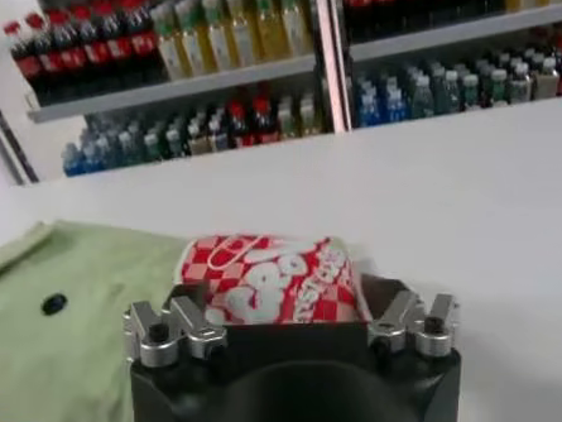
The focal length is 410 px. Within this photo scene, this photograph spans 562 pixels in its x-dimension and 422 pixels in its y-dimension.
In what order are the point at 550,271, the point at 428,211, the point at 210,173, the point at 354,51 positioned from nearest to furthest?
the point at 550,271 → the point at 428,211 → the point at 210,173 → the point at 354,51

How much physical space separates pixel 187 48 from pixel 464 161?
1.042 meters

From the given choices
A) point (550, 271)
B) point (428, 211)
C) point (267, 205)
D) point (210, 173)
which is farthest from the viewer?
point (210, 173)

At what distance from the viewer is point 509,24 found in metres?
1.084

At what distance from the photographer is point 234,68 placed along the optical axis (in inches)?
47.80

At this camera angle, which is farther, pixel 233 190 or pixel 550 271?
pixel 233 190

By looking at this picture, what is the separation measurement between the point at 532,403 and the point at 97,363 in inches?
8.47

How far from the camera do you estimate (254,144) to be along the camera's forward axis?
4.334 ft

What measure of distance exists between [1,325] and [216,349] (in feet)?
0.655

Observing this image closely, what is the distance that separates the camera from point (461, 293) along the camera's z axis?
8.46 inches

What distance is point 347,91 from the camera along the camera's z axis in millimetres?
1143

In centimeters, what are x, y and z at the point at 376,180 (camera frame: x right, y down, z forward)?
(7.9, -2.5, 33.6)

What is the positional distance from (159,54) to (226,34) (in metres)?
0.210

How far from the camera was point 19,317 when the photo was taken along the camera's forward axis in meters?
0.281

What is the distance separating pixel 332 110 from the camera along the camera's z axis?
1.158 meters

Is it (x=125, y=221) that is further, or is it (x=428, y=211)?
(x=125, y=221)

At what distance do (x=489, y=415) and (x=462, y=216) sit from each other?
0.467 ft

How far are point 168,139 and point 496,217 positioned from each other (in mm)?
1260

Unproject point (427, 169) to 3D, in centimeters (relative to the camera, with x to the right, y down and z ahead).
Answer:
(12.0, -3.3, 33.3)

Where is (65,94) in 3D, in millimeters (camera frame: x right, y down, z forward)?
(-655, -354, 1284)

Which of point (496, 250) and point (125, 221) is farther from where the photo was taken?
point (125, 221)

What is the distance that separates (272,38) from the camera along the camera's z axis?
3.874ft

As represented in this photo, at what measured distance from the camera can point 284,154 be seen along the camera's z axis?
414mm
